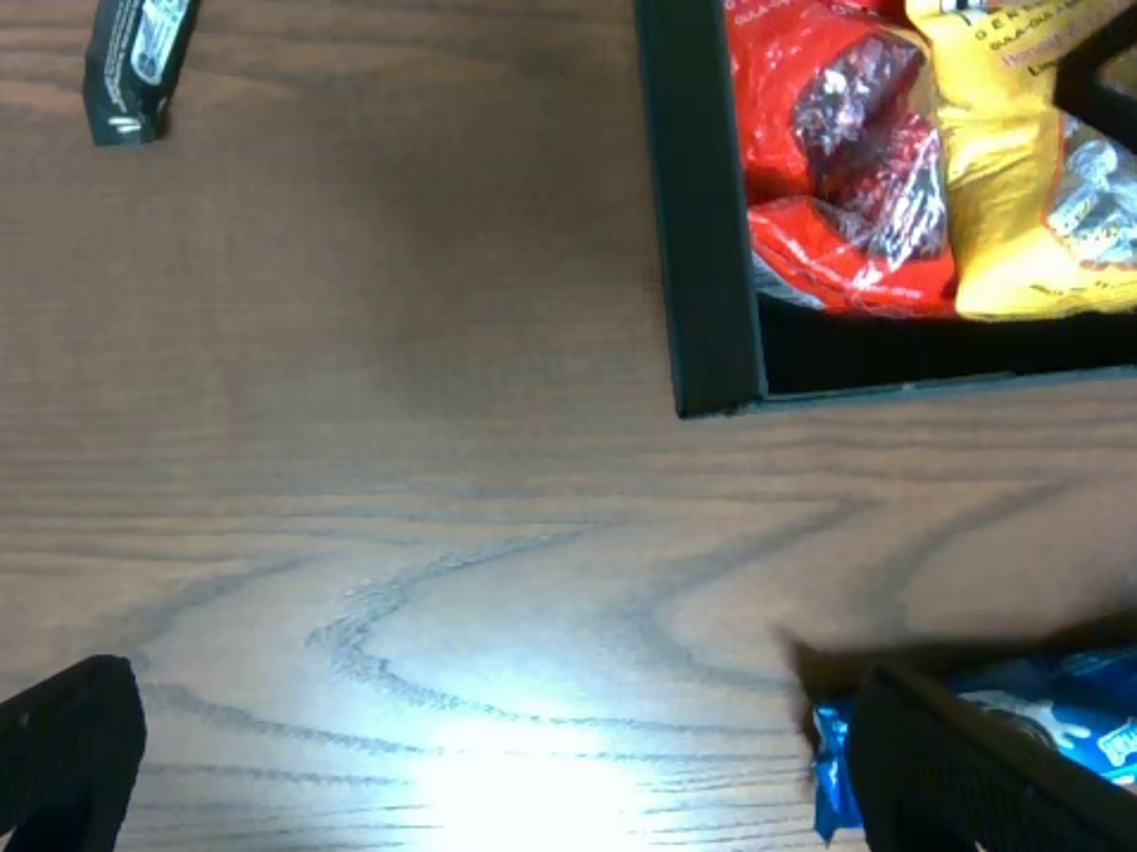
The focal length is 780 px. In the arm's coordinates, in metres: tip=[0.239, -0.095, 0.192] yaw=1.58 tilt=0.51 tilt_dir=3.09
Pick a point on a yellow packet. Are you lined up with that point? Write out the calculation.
Yellow packet: pixel (1083, 236)
Where the gripper would land: (467, 547)
Error right in the image ≈ 0.190 m
Error up in the image ≈ 0.103 m
Image right, in the arm's axes = (cos(yaw), sin(yaw)) = (cos(1.58), sin(1.58)) = (-0.009, 1.000)
Image up, in the arm's axes = (-sin(yaw), cos(yaw)) = (-1.000, -0.009)
Move = error right * image right + error up * image up = 0.190 * (-0.009, 1.000) + 0.103 * (-1.000, -0.009) = (-0.105, 0.189) m
New position = tip + move = (0.239, -0.095) + (-0.105, 0.189) = (0.134, 0.094) m
Length of the move = sqrt((-0.105)^2 + 0.189^2) = 0.216 m
Lined up (within 0.02 m)? 0.216 >= 0.02, so no
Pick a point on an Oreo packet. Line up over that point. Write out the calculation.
Oreo packet: pixel (141, 51)
Where the gripper would land: (467, 547)
Error right in the image ≈ -0.121 m
Error up in the image ≈ 0.181 m
Image right, in the arm's axes = (cos(yaw), sin(yaw)) = (cos(1.58), sin(1.58)) = (-0.009, 1.000)
Image up, in the arm's axes = (-sin(yaw), cos(yaw)) = (-1.000, -0.009)
Move = error right * image right + error up * image up = -0.121 * (-0.009, 1.000) + 0.181 * (-1.000, -0.009) = (-0.180, -0.123) m
New position = tip + move = (0.239, -0.095) + (-0.180, -0.123) = (0.059, -0.218) m
Length of the move = sqrt((-0.180)^2 + (-0.123)^2) = 0.218 m
Already lined up (within 0.02 m)? 0.218 >= 0.02, so no
